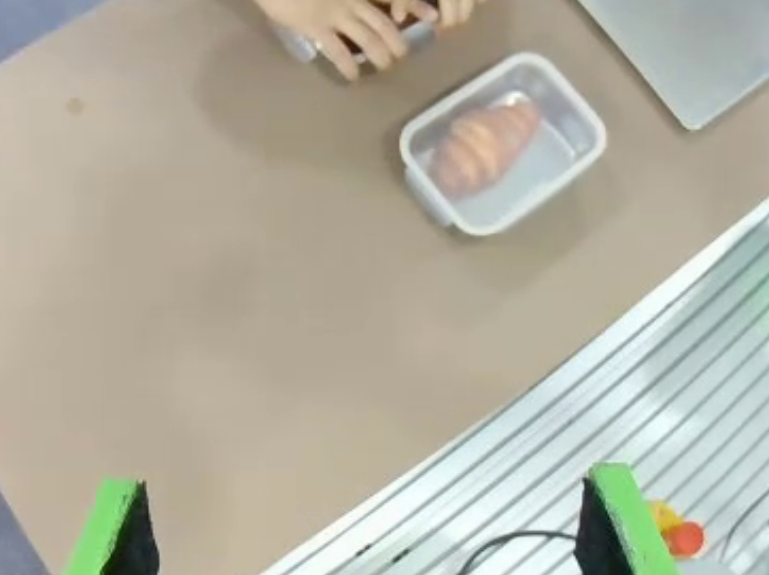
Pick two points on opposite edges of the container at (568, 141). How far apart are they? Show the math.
Real span ≈ 13.8 cm
Opposite edges: (459, 89), (539, 204)
Span in the image = √((539 - 459)² + (204 - 89)²) = 140 px
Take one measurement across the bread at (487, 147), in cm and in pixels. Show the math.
Real span ≈ 7.2 cm
Opposite edges: (457, 117), (508, 168)
Span in the image = √((508 - 457)² + (168 - 117)²) = 72 px
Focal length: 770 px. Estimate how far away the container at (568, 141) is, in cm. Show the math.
Distance from the camera = focal length · real span / span in the image = 770 · 13.8 / 140 = 75.9 cm
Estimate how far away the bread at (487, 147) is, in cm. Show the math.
Distance from the camera = focal length · real span / span in the image = 770 · 7.2 / 72 = 77.0 cm
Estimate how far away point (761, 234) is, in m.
0.94
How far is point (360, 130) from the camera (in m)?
0.77
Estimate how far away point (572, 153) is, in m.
0.78
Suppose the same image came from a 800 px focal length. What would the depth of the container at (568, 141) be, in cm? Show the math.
Distance from the camera = focal length · real span / span in the image = 800 · 13.8 / 140 = 78.9 cm
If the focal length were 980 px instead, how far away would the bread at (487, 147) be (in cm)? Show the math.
Distance from the camera = focal length · real span / span in the image = 980 · 7.2 / 72 = 98.0 cm
